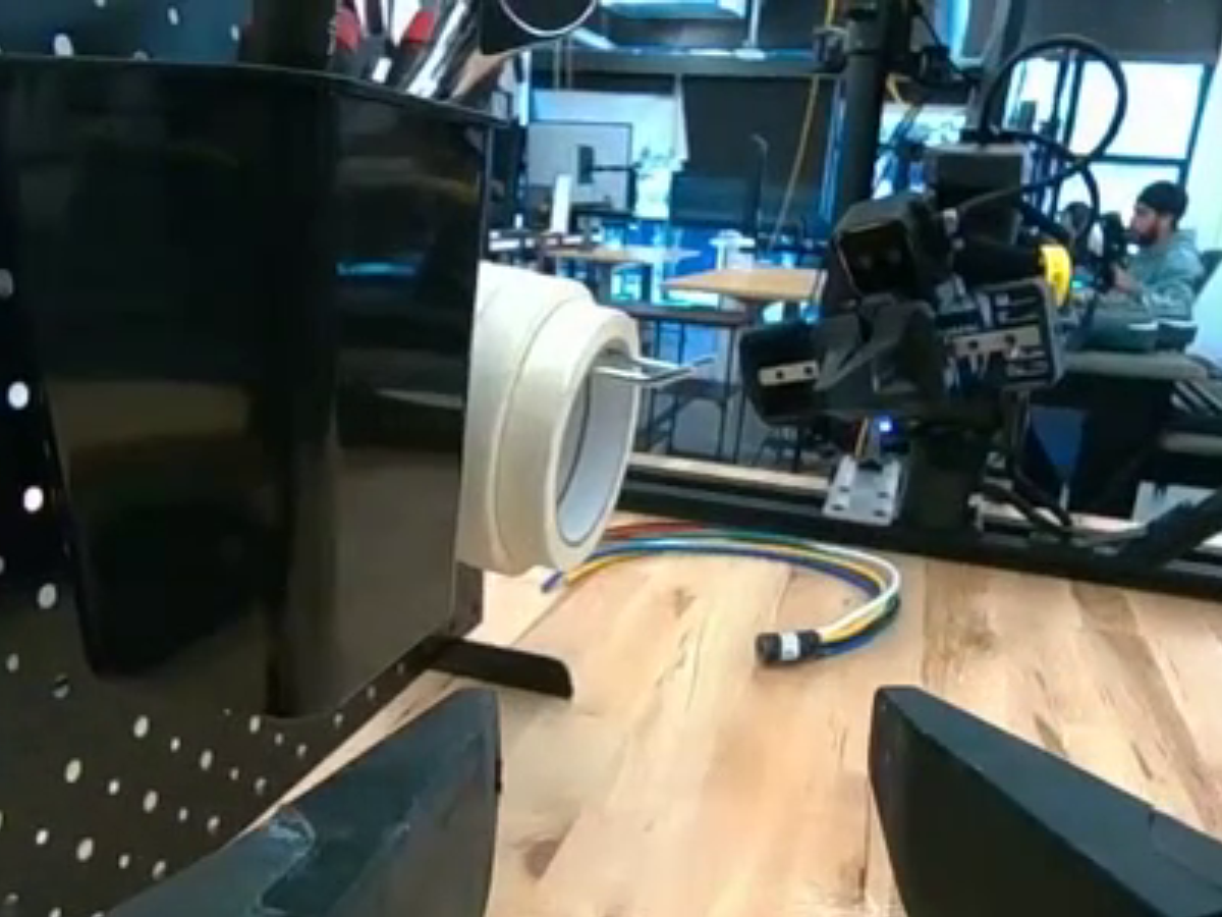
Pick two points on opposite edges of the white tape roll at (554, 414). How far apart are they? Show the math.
Actual span ≈ 10.7 cm
Edges: (540, 563), (563, 280)
Apparent span = sqrt((563 - 540)^2 + (563 - 280)^2) = 284 px
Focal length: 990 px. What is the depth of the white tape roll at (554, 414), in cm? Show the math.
Depth = focal length * actual span / apparent span = 990 * 10.7 / 284 = 37.3 cm
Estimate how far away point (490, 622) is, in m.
0.583
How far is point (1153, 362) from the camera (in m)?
1.203
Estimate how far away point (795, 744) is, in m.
0.473
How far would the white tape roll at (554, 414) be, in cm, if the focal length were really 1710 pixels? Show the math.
Depth = focal length * actual span / apparent span = 1710 * 10.7 / 284 = 64.4 cm
